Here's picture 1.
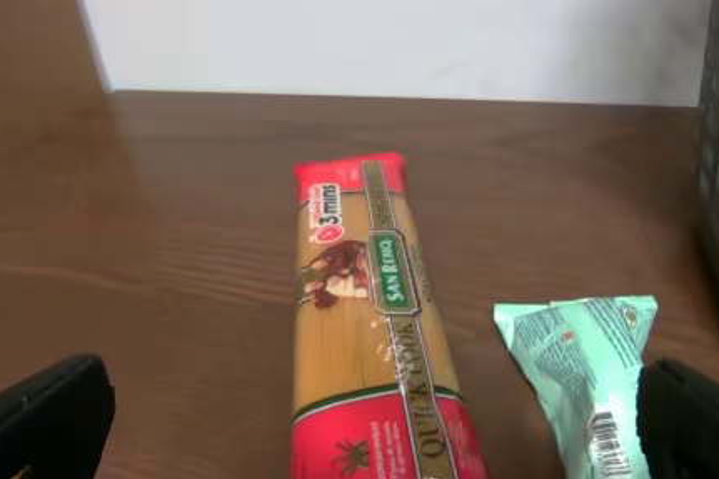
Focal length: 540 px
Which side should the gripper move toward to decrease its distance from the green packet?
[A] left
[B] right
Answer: B
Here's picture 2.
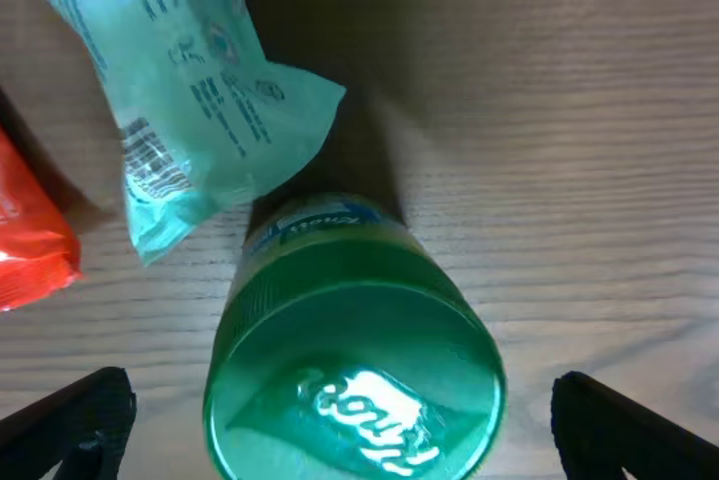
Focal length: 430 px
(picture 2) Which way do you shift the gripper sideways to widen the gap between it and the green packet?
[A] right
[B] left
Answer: A
